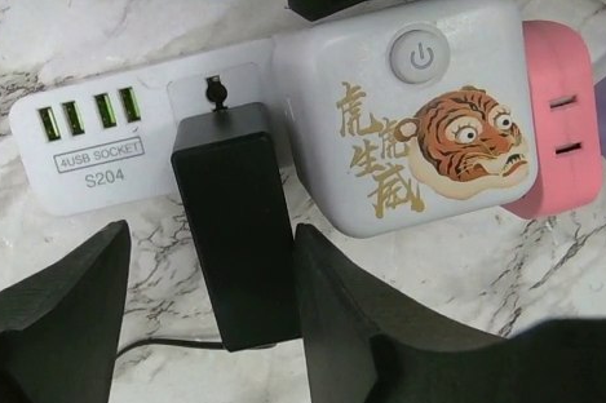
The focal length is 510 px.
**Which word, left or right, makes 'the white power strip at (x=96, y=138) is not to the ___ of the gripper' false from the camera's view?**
Left

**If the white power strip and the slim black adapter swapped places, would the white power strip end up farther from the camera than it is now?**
No

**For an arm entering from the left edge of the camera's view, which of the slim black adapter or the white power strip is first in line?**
The white power strip

